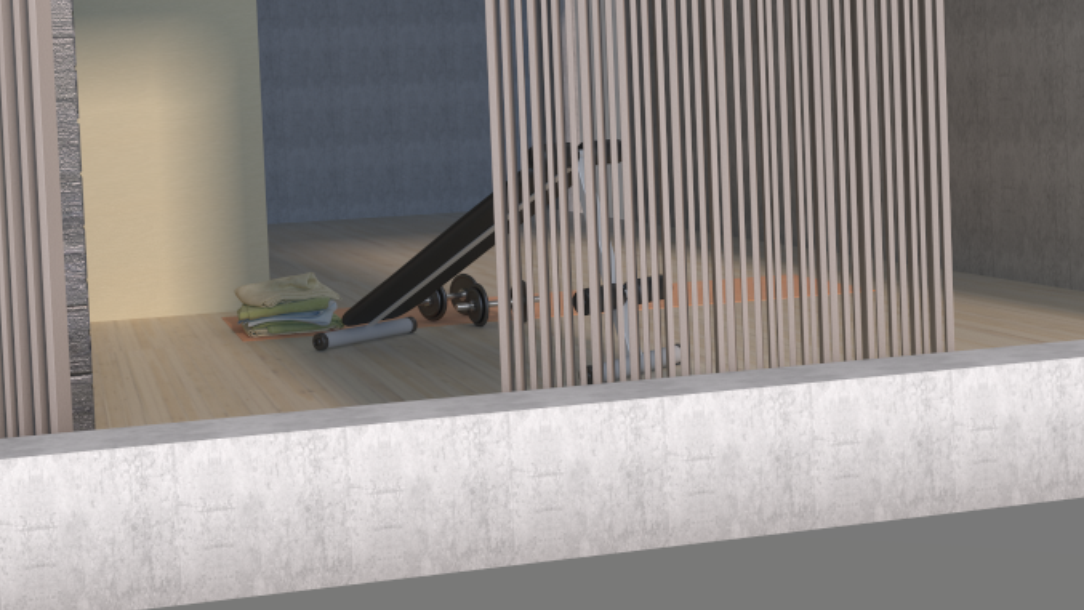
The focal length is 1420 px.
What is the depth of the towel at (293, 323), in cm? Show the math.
Edge pixels: (245, 329), (334, 318)
True size ≈ 37.0 cm
Apparent size = √((334 − 245)² + (329 − 318)²) = 90 px
Depth = focal length × true size / apparent size = 1420 × 37.0 / 90 = 583.8 cm
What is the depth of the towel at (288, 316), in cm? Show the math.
Edge pixels: (238, 319), (335, 312)
True size ≈ 40.0 cm
Apparent size = √((335 − 238)² + (319 − 312)²) = 97 px
Depth = focal length × true size / apparent size = 1420 × 40.0 / 97 = 585.6 cm
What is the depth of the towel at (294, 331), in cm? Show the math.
Edge pixels: (240, 329), (336, 325)
True size ≈ 39.8 cm
Apparent size = √((336 − 240)² + (329 − 325)²) = 96 px
Depth = focal length × true size / apparent size = 1420 × 39.8 / 96 = 588.7 cm
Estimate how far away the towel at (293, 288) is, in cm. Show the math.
Edge pixels: (236, 297), (326, 285)
True size ≈ 37.2 cm
Apparent size = √((326 − 236)² + (297 − 285)²) = 91 px
Depth = focal length × true size / apparent size = 1420 × 37.2 / 91 = 580.5 cm
